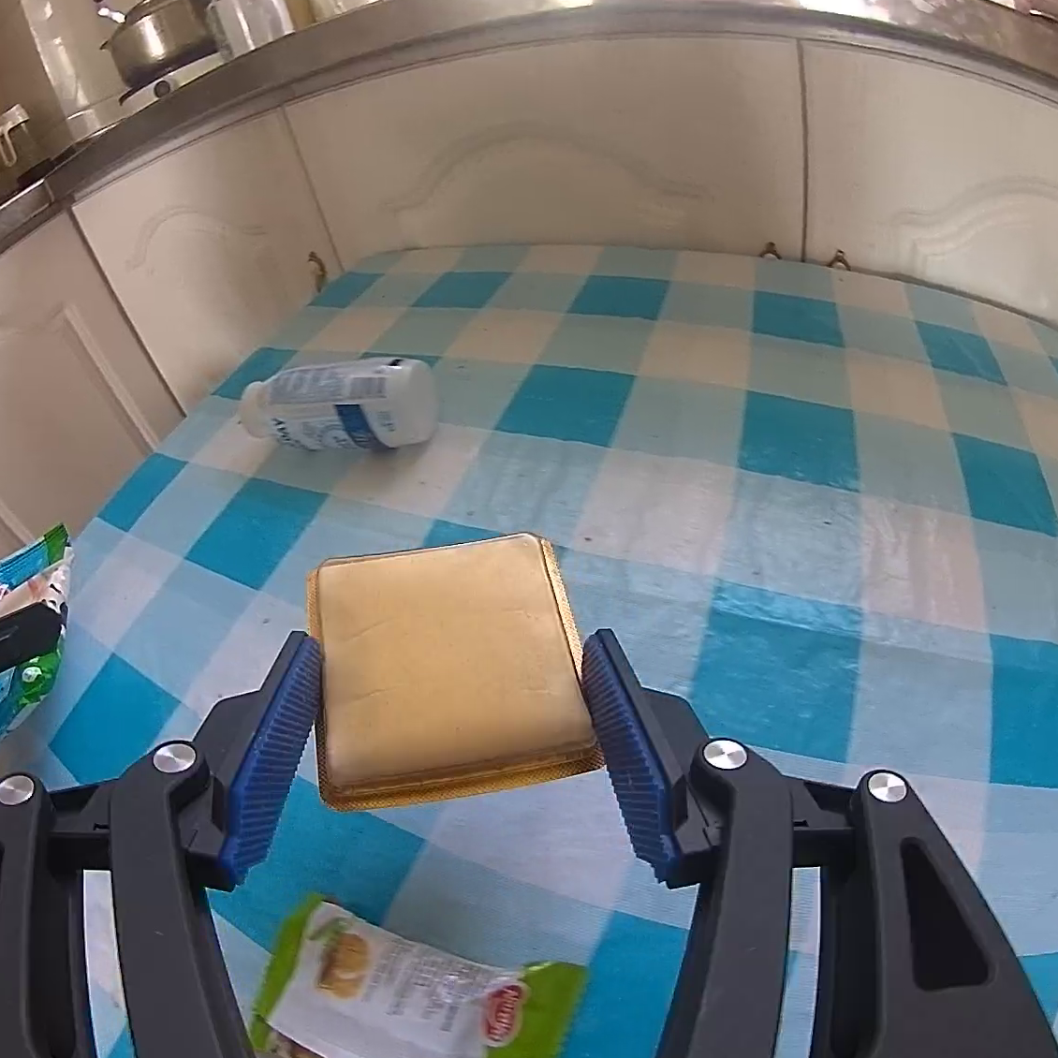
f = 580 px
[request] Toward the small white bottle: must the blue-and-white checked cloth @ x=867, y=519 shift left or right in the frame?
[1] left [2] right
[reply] 1
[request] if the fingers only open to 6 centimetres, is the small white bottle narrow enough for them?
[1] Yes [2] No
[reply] 1
